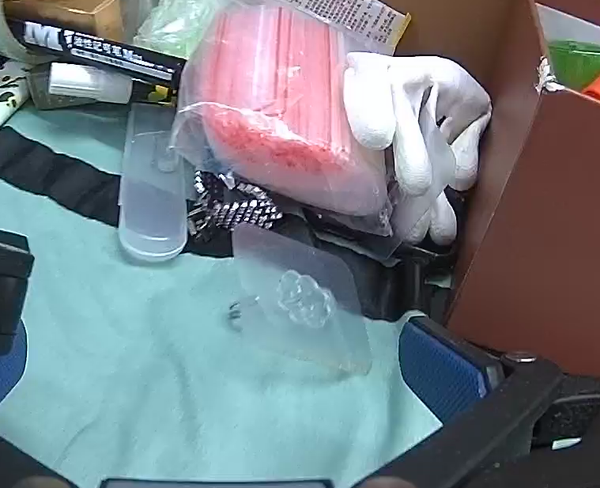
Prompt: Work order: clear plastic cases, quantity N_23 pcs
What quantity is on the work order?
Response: The work order lists N_23 pcs.

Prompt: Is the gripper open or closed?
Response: The gripper is open.

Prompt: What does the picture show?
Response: A gripper is over a pale green cloth with a clear plastic case, a translucent sheet with a flower-like shape, a bag of pink sticks, a white glove and a marker near a brown box.

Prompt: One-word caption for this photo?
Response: Clutter

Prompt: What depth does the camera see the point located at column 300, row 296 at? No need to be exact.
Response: 21 centimeters.

